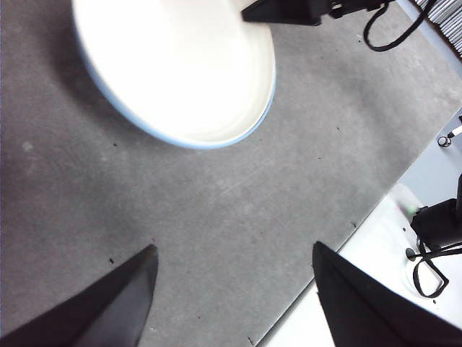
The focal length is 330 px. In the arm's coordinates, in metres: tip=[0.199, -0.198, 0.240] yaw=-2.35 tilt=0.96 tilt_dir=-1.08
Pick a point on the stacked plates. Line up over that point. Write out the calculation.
Stacked plates: at (181, 65)
Going straight down, the gripper lands at: (143, 323)
Gap right in the picture ≈ -0.011 m (measured in the arm's xy plane; from this camera angle, the point appears right of the landing spot)
Gap up in the picture ≈ 0.223 m
Picture right, in the arm's axes = (cos(yaw), sin(yaw)) = (cos(-2.35), sin(-2.35)) = (-0.703, -0.711)
Picture up, in the arm's axes = (-sin(yaw), cos(yaw)) = (0.711, -0.703)
Move = gap right · picture right + gap up · picture up = -0.011 · (-0.703, -0.711) + 0.223 · (0.711, -0.703) = (0.166, -0.149) m
Goal = tip + move = (0.199, -0.198) + (0.166, -0.149) = (0.365, -0.347) m
Distance to move = √(0.166² + (-0.149)²) = 0.223 m
Lined up before moving (within 0.02 m)? 0.223 ≥ 0.02, so no
